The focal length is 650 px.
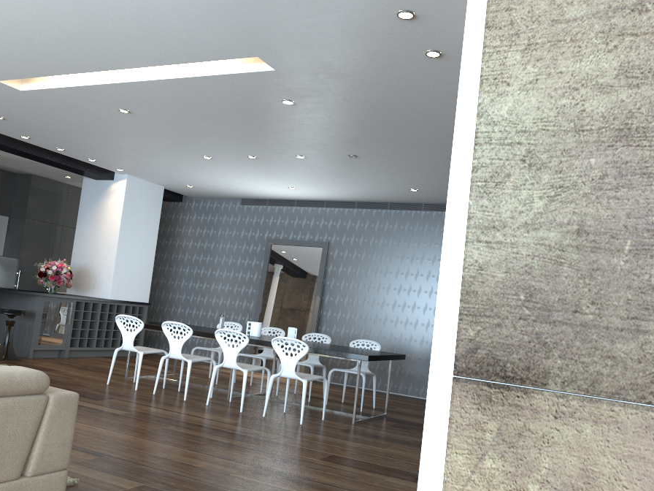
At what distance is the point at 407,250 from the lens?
10.2 m

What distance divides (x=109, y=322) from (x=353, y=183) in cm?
470

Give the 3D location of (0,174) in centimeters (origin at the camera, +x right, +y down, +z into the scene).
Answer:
(-583, -127, 1143)

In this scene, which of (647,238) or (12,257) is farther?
(12,257)

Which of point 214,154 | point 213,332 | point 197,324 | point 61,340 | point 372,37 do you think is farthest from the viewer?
point 197,324

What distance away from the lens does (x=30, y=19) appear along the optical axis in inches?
185

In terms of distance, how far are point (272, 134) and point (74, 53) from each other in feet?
7.87

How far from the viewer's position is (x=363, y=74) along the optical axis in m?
5.08

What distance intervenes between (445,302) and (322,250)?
838 centimetres

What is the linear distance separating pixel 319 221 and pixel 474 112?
8502mm

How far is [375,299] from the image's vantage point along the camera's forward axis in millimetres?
10341

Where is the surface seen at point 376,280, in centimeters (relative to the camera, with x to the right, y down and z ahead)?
(79, 55, 1039)

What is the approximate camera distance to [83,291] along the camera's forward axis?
418 inches

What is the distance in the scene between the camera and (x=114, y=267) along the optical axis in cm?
1041

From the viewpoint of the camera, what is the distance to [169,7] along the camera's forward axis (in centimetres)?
427

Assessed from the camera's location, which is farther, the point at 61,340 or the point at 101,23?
the point at 61,340

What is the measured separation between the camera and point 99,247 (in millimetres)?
10597

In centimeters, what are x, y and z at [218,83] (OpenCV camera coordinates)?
(-95, -142, 566)

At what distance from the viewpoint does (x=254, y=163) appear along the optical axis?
28.5 ft

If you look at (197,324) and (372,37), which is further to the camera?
(197,324)

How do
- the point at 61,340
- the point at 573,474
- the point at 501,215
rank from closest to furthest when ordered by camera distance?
1. the point at 573,474
2. the point at 501,215
3. the point at 61,340

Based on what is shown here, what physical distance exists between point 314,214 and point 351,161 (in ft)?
10.2

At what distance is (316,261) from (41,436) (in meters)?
7.95
